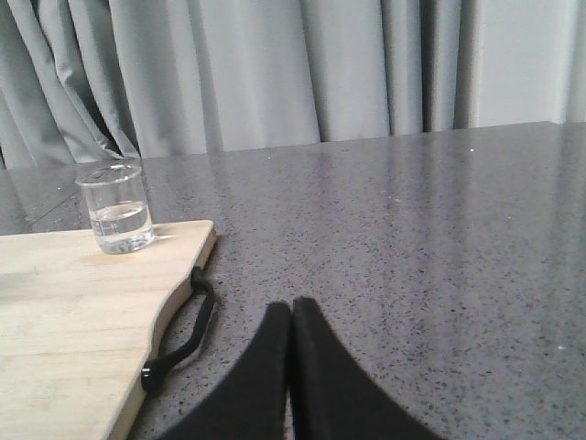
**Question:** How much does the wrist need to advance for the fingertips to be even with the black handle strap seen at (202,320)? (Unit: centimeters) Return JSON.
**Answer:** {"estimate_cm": 13.3}

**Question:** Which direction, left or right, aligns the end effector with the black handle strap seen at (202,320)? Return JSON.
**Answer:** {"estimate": "left"}

